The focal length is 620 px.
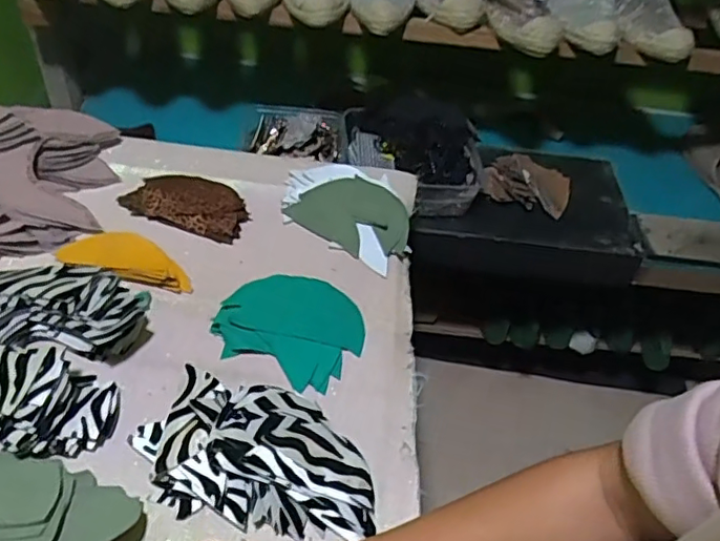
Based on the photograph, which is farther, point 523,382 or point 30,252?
point 523,382

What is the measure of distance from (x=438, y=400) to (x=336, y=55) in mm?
726

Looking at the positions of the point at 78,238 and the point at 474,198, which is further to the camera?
the point at 474,198

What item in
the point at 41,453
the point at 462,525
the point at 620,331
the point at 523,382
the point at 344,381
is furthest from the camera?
the point at 523,382

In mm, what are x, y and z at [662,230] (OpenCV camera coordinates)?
(473, -61, 998)

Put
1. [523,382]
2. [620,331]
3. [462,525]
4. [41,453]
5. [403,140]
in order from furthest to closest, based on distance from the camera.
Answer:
[523,382]
[620,331]
[403,140]
[41,453]
[462,525]

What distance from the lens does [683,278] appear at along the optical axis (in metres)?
0.997

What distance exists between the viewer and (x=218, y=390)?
0.539 metres

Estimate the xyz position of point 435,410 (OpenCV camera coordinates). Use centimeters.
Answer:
(15.4, 28.8, 128.3)

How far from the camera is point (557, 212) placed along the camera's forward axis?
38.97 inches

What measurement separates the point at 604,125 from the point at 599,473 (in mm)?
1072

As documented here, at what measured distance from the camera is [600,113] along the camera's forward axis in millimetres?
1296

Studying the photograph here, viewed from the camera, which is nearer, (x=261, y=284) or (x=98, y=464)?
(x=98, y=464)

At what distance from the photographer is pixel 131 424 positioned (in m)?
0.538

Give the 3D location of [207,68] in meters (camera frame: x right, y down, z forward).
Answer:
(-0.288, -0.378, 1.173)

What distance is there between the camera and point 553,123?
4.158ft

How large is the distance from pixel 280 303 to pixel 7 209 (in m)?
0.306

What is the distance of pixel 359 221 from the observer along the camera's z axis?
28.98 inches

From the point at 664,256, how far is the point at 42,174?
2.853 ft

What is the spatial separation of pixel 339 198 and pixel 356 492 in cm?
35.8

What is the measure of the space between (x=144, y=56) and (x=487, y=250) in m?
0.719

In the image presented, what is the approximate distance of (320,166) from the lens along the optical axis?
76.0cm

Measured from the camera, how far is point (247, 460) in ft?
1.595
